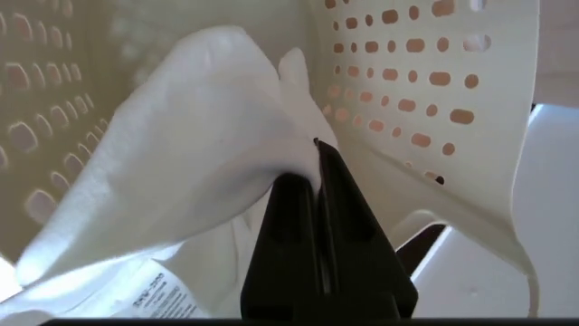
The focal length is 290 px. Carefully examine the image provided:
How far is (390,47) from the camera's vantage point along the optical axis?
0.356m

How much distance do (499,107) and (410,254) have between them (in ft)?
1.651

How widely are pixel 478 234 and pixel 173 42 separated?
0.406 m

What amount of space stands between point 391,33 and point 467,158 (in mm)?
172

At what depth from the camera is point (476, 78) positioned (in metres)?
0.281

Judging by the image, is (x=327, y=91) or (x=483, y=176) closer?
(x=483, y=176)

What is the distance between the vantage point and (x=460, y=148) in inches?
11.42

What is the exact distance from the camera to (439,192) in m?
0.290

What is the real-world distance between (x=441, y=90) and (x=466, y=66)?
32 mm

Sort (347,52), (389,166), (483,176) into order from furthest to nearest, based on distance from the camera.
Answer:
(347,52)
(389,166)
(483,176)

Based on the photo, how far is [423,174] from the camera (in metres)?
0.309

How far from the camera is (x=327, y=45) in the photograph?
0.435 meters

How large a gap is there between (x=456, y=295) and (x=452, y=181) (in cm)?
43.1

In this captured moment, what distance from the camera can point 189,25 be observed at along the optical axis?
1.267 ft

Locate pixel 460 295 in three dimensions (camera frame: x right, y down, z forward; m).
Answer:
(0.345, 0.266, 0.586)

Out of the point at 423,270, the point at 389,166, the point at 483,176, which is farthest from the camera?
the point at 423,270

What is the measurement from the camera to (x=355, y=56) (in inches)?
15.92

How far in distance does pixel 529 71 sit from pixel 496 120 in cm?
4.7

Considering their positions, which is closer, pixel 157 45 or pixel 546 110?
pixel 157 45

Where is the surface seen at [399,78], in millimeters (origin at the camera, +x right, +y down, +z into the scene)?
(133, -102, 351)

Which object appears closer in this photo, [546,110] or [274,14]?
[274,14]

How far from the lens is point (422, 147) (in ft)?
1.045

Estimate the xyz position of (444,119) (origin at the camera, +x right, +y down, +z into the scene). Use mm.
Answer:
(163, -46, 305)
